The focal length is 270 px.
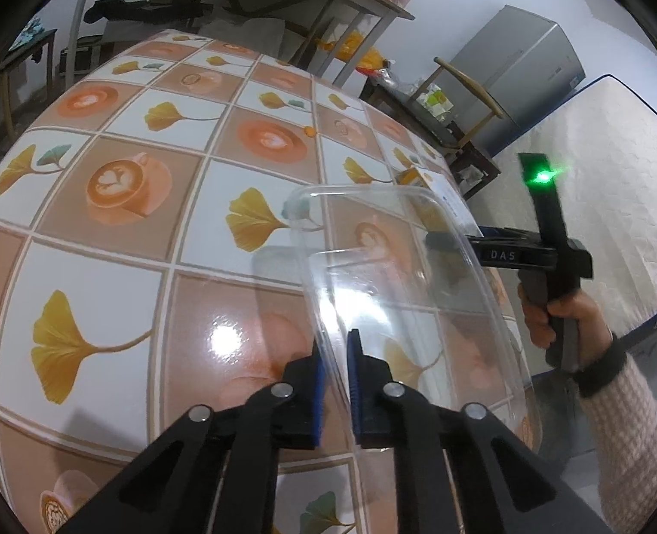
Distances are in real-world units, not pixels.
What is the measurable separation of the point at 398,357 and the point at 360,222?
102mm

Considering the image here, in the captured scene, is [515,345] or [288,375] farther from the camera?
[515,345]

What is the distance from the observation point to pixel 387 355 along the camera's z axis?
15.3 centimetres

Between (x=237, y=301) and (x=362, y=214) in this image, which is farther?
(x=362, y=214)

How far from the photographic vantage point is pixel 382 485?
4.33 inches

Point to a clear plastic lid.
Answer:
[401,262]

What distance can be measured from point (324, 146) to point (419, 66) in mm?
1954

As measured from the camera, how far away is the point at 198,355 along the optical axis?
10.6cm

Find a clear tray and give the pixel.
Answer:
(401, 283)

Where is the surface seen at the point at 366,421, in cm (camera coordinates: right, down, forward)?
(1.1, 4.6, 6.9)

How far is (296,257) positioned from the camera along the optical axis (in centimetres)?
16.3

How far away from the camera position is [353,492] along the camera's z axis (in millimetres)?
102

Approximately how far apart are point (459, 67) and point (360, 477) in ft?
7.05

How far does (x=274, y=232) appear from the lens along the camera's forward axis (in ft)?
0.54

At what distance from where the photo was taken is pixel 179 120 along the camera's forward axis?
0.560 ft

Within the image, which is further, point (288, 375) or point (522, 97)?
point (522, 97)

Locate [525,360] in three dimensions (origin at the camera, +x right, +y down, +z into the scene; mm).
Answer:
(256, 119, 257)

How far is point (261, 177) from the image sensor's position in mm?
183

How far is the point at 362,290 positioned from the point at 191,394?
117mm
